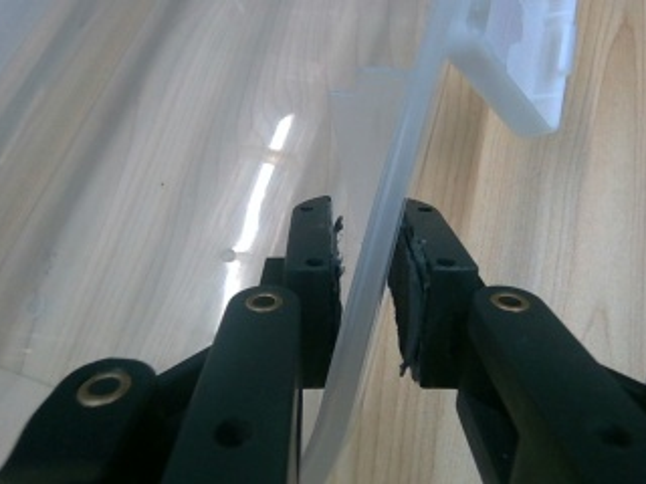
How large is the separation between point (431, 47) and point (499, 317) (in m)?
0.053

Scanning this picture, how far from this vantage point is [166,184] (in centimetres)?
20.7

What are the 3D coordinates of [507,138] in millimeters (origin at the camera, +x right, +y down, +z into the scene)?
(81, -46, 190)

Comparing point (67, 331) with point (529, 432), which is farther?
point (67, 331)

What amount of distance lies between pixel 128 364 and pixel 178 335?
0.119 m

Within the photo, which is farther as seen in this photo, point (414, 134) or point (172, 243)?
point (172, 243)

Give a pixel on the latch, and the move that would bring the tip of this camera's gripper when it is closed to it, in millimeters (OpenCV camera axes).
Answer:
(519, 69), offset (43, -55, 9)

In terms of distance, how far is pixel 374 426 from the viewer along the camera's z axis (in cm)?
15.5

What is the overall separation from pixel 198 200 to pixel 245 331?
143mm

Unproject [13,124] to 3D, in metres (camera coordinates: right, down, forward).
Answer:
(-0.168, -0.064, 0.237)

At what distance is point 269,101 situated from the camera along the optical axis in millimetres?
217

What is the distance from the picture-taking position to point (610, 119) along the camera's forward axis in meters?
0.185

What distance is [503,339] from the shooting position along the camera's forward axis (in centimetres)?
6.5

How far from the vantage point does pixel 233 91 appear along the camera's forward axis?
0.730 ft

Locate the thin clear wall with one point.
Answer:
[398, 172]

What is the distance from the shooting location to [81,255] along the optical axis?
19.9 cm

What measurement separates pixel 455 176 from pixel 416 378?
11.9 centimetres

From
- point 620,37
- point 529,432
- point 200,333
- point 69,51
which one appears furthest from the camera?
point 69,51

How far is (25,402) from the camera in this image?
178 millimetres
